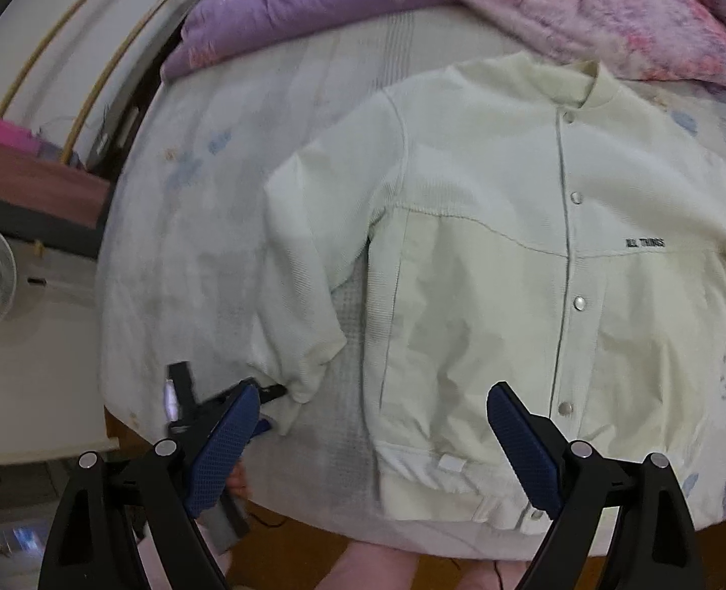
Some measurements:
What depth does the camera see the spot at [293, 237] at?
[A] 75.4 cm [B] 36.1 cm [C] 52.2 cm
B
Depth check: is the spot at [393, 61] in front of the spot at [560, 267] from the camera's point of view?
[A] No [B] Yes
A
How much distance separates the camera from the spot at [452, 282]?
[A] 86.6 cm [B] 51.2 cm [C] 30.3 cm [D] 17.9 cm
C
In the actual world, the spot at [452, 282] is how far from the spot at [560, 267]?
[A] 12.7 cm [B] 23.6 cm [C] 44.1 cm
A
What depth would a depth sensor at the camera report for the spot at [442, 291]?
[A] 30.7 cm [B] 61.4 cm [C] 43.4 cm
A
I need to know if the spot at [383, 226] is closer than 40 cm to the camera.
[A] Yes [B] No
A
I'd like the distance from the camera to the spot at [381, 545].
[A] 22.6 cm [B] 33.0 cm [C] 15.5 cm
B
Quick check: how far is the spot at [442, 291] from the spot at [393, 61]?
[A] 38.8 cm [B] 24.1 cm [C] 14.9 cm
A
